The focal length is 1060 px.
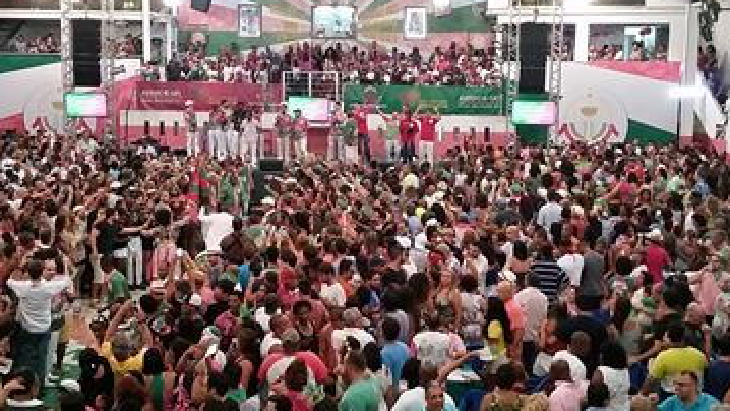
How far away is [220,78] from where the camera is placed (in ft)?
82.4

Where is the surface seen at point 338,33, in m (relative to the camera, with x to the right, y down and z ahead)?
(-0.73, -4.77, 29.15)

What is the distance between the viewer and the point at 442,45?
29434 millimetres

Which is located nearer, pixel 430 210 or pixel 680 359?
pixel 680 359

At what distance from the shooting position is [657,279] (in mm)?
8903

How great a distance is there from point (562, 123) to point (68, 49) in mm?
11099

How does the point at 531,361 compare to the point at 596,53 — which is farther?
the point at 596,53

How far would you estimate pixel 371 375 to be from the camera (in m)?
5.63

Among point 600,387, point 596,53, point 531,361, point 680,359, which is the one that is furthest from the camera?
point 596,53

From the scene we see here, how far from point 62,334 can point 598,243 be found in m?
5.07

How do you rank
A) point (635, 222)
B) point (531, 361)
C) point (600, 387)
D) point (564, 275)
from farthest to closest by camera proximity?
point (635, 222)
point (564, 275)
point (531, 361)
point (600, 387)

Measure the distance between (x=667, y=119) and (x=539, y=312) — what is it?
17.8m

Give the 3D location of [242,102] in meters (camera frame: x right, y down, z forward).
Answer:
(-2.66, -2.24, 22.95)

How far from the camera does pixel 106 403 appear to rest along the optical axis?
578 cm

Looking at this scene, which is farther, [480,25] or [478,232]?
[480,25]

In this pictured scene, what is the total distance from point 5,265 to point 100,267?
2.40m

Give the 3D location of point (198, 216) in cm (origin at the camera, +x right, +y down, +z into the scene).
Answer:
(-185, 12, 1173)

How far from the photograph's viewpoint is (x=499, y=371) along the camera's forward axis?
526 cm

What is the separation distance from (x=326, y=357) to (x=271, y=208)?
5430mm

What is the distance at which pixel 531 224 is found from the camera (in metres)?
11.4

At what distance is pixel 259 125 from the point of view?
884 inches

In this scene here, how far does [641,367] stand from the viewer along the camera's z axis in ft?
22.4

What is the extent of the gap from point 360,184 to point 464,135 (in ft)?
29.6
